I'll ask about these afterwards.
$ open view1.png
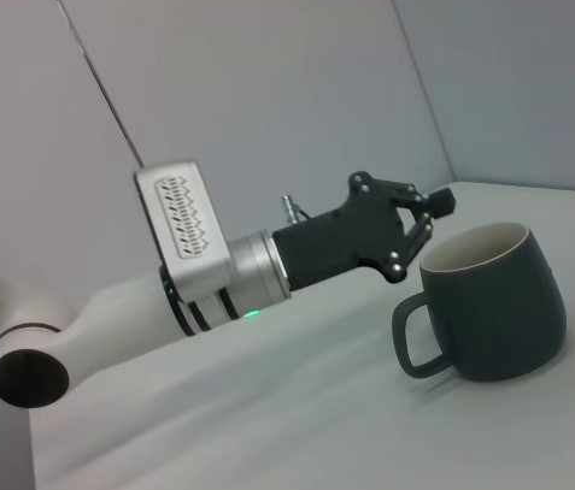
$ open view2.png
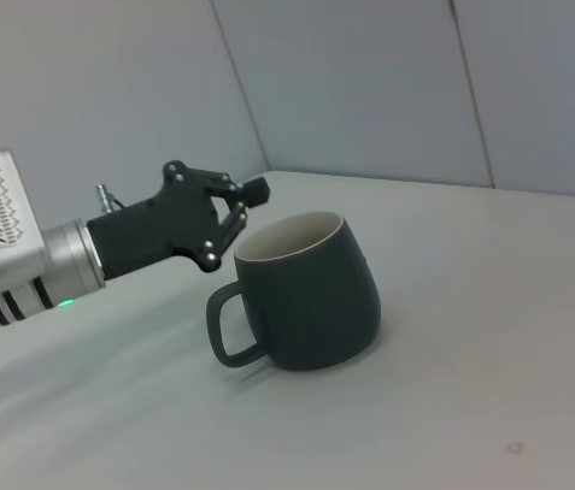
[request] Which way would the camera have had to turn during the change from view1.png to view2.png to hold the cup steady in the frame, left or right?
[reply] Left.
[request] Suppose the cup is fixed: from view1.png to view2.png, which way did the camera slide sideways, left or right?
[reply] Right.
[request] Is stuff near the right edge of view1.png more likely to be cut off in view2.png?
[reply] No.
